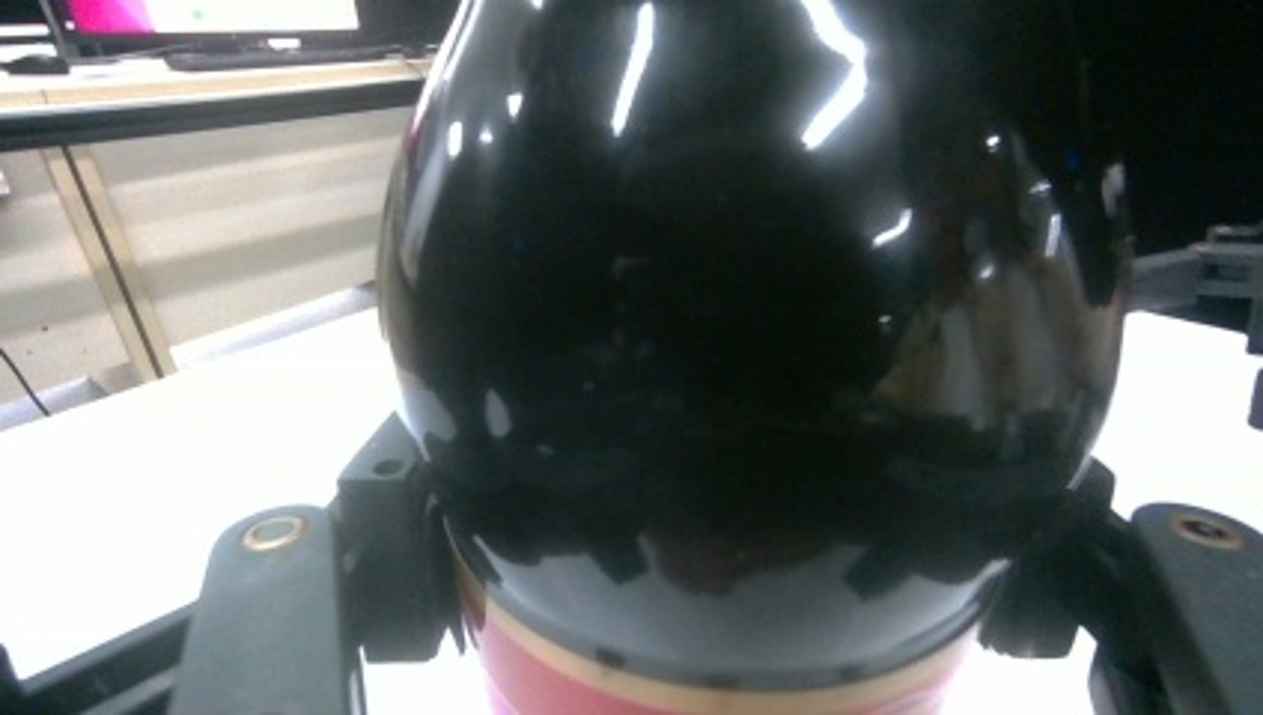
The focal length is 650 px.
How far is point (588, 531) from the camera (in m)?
0.061
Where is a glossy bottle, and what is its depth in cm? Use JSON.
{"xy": [752, 266], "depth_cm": 4.9}
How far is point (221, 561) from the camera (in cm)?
6.5
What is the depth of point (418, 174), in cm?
6.0
